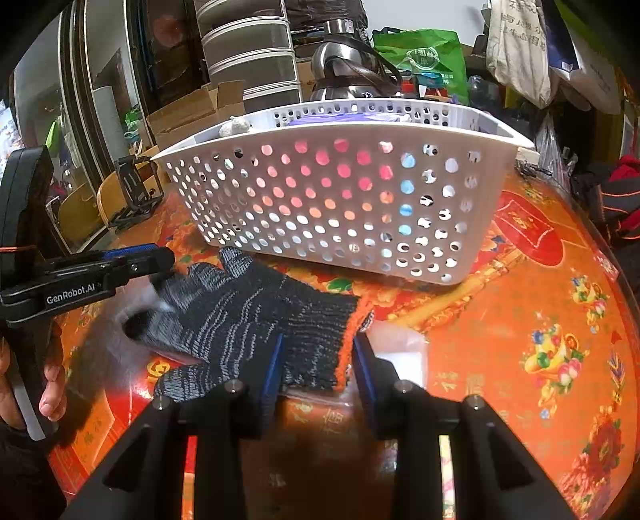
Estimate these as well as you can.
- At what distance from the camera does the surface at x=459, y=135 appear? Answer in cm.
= 9
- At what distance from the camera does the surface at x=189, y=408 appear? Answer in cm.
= 7
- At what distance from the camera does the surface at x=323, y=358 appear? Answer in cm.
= 11
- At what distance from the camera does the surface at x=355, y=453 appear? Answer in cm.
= 11
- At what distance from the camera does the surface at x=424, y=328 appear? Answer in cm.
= 16
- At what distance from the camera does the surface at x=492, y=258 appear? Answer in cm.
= 19
